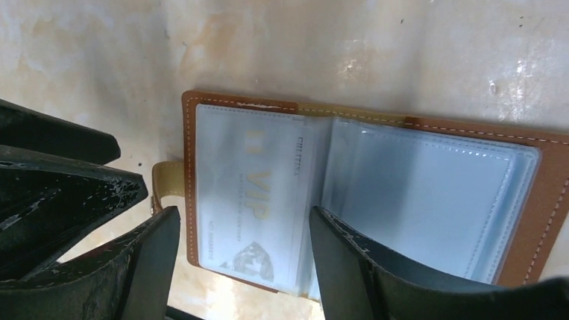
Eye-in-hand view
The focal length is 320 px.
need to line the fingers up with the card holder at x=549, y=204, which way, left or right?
Right
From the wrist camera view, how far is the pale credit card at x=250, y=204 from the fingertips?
1.3 centimeters
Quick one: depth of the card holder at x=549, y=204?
11.7 centimeters
